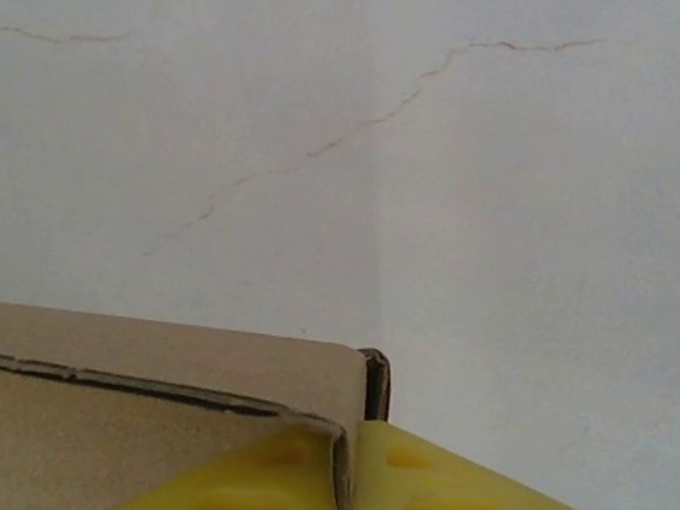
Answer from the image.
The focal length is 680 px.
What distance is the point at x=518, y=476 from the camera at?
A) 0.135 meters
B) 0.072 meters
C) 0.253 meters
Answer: C
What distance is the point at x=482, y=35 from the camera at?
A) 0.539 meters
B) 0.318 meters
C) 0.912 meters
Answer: B
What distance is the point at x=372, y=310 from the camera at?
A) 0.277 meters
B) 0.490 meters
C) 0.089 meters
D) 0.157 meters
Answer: A
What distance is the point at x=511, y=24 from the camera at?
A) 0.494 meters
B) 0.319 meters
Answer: B
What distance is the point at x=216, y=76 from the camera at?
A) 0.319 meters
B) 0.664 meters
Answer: A
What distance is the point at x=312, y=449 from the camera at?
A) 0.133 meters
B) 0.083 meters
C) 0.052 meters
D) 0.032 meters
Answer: B
